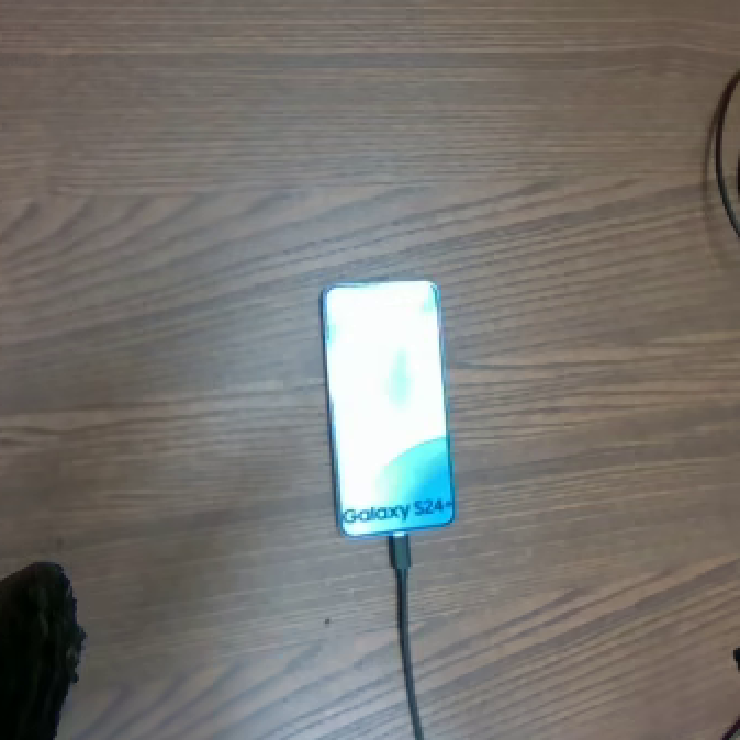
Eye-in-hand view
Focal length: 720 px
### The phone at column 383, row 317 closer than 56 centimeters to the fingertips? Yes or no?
yes

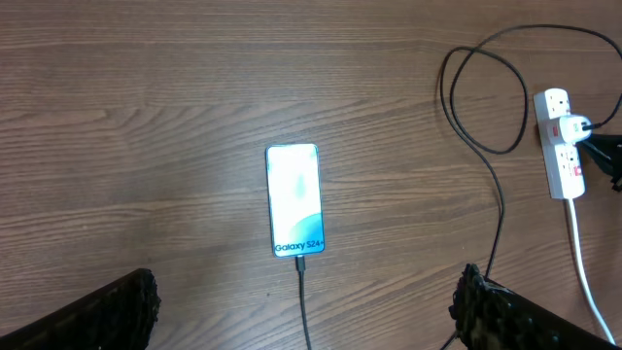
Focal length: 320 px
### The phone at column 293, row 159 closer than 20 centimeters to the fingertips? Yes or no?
no

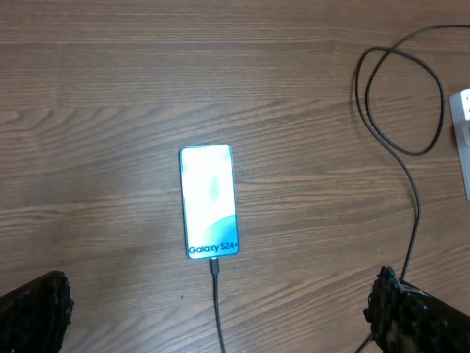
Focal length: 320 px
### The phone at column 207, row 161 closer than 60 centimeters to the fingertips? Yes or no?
yes

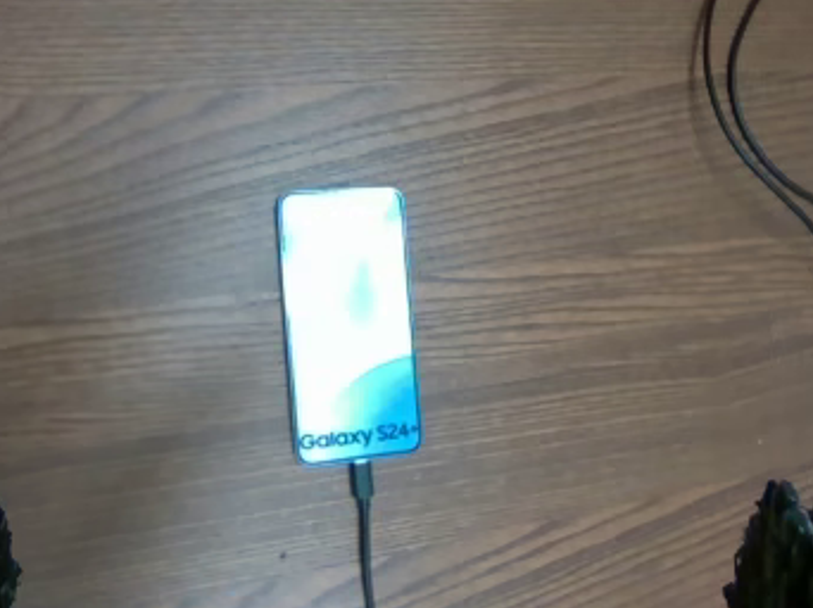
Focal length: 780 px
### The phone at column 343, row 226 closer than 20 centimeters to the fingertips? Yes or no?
no

